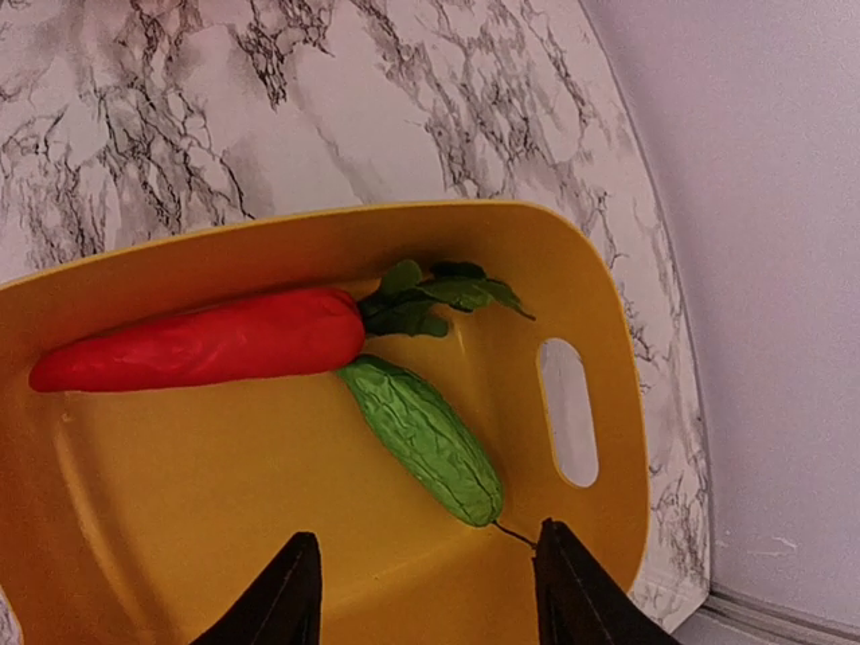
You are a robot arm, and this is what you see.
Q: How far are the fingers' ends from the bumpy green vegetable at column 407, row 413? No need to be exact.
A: Approximately 5 in
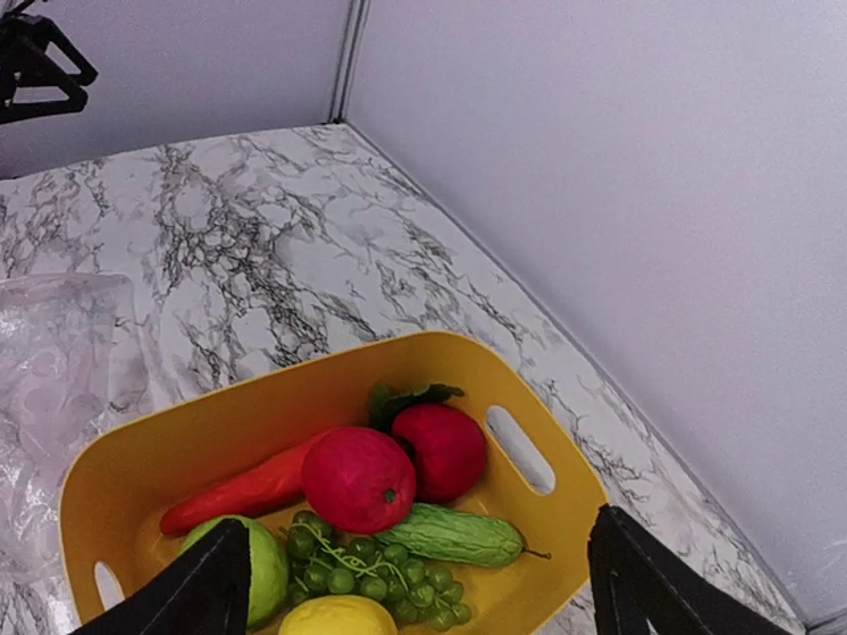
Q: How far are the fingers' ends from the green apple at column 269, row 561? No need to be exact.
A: Approximately 8 in
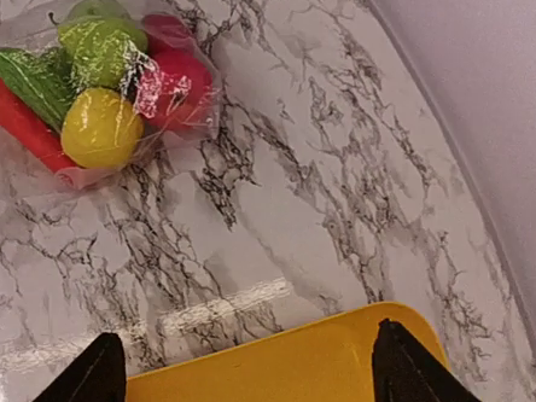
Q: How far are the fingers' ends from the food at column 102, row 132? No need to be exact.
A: Approximately 11 in
